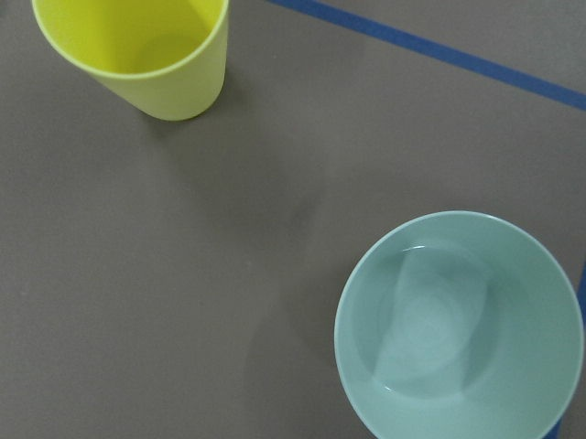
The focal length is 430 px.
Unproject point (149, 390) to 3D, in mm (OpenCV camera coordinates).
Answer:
(-77, 91, 228)

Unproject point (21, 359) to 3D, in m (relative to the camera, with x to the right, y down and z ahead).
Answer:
(-0.145, 0.074, 0.226)

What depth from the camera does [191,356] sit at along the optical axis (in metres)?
0.231

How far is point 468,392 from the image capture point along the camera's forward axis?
228 mm

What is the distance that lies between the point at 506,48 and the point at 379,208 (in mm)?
127

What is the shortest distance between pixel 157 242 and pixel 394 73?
0.168 m

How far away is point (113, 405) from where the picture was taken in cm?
22.6

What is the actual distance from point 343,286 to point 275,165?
0.079 m

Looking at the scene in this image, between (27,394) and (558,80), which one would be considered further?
(558,80)

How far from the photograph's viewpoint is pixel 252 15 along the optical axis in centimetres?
24.9

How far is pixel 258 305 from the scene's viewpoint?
0.773 feet

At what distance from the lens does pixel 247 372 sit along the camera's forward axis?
0.232 metres

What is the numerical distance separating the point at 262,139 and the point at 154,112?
0.060 metres

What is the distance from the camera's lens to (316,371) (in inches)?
9.23

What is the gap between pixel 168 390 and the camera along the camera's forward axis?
0.750 ft

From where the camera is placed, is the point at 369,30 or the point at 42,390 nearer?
the point at 42,390

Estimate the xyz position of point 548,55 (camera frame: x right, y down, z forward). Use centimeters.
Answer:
(15.5, -10.2, 25.8)

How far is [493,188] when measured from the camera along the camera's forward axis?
0.249m

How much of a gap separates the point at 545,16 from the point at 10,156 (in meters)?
0.325

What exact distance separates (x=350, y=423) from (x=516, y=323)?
0.344 feet
